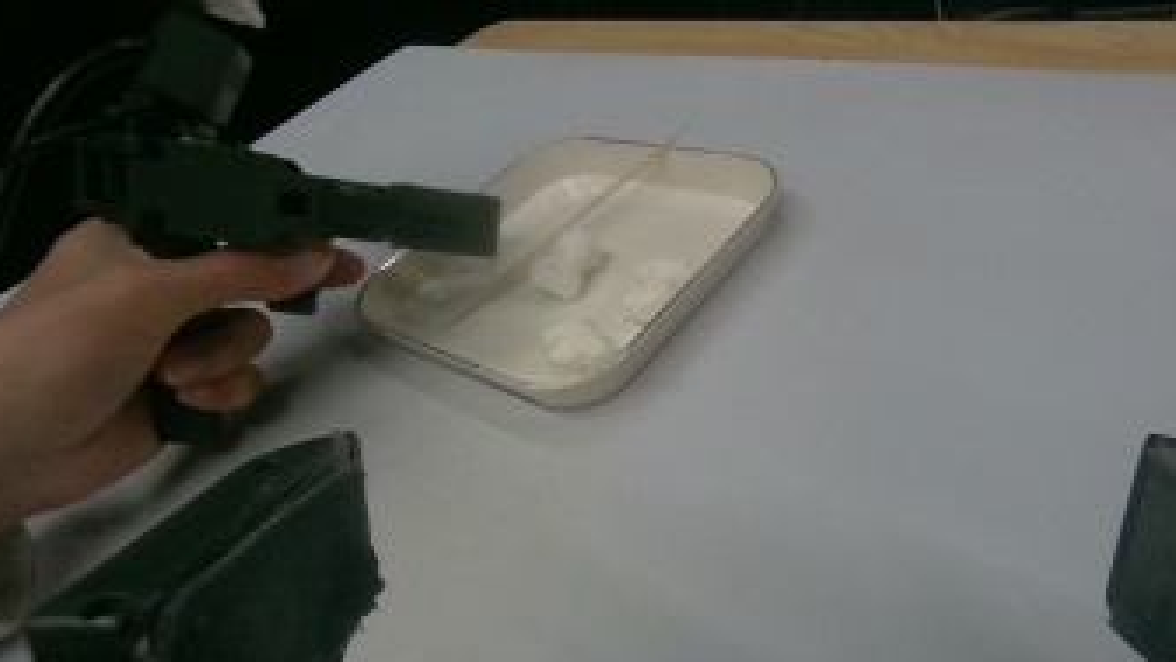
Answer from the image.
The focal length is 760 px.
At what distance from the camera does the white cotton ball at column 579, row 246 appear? 318 mm
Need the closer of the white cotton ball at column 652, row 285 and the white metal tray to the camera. The white cotton ball
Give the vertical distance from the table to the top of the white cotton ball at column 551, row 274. 15 mm
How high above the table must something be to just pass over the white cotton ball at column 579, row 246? 17 mm
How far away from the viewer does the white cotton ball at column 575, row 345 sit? 290 mm
